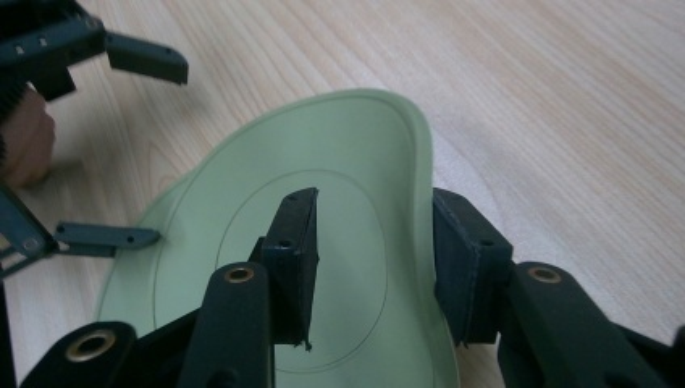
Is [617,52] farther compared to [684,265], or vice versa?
[617,52]

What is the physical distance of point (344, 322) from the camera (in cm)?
11.9

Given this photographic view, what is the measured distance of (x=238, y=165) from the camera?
0.576 feet

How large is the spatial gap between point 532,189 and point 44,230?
0.209m

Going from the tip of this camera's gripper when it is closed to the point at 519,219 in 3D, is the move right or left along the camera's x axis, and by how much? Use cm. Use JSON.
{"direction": "right", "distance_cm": 6.3}

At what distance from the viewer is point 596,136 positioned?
0.143 meters

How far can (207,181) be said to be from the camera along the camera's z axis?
0.586 feet

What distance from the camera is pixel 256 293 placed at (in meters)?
0.065

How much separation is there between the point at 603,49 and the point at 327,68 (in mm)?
131

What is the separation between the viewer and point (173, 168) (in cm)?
20.9

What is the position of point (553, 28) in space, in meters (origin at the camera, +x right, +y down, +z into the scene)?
(0.099, -0.077, 0.163)

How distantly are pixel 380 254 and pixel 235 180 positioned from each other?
0.288 ft

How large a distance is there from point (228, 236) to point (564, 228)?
0.143 m

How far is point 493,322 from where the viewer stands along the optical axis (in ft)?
0.240

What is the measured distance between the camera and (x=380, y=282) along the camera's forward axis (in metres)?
0.118

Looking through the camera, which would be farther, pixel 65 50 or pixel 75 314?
pixel 75 314

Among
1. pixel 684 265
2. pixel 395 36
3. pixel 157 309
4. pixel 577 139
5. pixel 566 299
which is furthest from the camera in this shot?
pixel 395 36

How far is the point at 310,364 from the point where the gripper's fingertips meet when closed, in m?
0.054

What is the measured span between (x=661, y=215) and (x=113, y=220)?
26.8 centimetres

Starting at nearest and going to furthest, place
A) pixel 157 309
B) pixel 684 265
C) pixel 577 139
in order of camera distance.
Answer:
pixel 684 265
pixel 577 139
pixel 157 309

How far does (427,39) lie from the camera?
18.3cm

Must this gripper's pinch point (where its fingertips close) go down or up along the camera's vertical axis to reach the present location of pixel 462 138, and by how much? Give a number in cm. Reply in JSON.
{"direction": "up", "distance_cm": 3.2}

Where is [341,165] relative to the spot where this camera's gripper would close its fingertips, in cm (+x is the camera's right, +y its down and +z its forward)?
(-0.9, -1.9, 4.2)

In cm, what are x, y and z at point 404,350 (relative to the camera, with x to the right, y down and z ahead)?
(1.9, 4.6, 10.4)

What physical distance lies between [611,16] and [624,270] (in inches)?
4.45

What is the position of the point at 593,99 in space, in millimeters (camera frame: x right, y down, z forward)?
(107, -40, 148)

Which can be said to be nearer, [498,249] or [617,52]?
[498,249]
